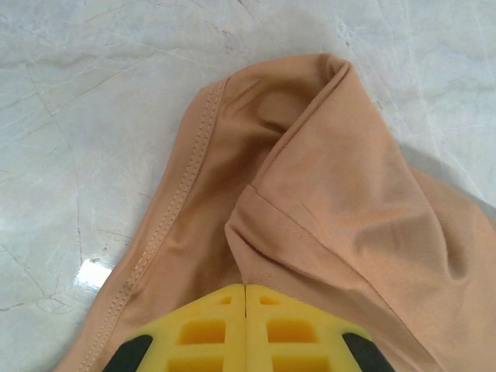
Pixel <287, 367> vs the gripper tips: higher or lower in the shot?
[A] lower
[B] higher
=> A
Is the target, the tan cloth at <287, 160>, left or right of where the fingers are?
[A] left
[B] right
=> B
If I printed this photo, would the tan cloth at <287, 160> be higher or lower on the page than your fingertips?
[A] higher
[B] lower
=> A
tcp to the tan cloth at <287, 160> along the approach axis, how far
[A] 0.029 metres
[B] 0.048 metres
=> B
